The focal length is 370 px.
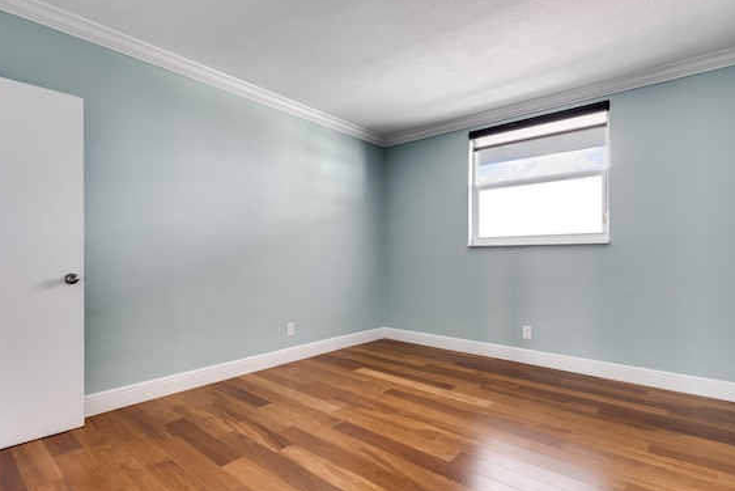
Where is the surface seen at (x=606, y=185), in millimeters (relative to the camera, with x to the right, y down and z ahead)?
(2060, -515, 3191)

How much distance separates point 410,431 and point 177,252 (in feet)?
6.91

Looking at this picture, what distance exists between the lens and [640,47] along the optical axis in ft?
8.49

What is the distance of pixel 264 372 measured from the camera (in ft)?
10.7

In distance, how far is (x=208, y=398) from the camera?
2.69 metres

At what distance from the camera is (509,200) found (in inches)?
150

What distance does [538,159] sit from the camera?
3.60m

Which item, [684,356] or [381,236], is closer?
[684,356]

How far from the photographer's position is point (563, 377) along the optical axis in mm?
3098

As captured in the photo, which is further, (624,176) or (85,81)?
(624,176)

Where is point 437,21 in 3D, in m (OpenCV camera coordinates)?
(0.44, -1.40, 2.35)

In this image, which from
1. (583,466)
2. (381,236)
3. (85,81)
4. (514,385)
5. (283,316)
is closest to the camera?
(583,466)

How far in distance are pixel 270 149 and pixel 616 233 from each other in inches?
123

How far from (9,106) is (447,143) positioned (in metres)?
3.59

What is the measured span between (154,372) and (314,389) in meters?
1.15

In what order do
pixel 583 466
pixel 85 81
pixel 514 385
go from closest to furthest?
pixel 583 466
pixel 85 81
pixel 514 385

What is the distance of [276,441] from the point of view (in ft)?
6.72

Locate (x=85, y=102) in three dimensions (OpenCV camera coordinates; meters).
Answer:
(-1.82, -0.92, 2.46)

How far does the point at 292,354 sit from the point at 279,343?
0.18m

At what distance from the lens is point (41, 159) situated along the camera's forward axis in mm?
2148

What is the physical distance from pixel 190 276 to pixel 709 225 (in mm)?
3915

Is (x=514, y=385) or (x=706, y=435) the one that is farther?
(x=514, y=385)

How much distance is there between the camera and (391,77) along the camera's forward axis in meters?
3.13
